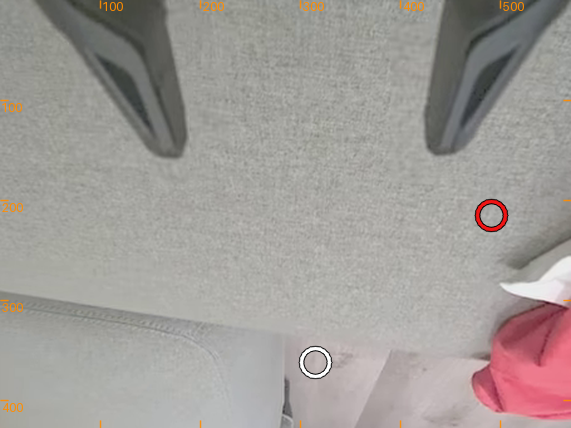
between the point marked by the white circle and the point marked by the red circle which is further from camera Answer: The point marked by the white circle.
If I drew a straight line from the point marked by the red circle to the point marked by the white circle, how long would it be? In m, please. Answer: 1.500 meters.
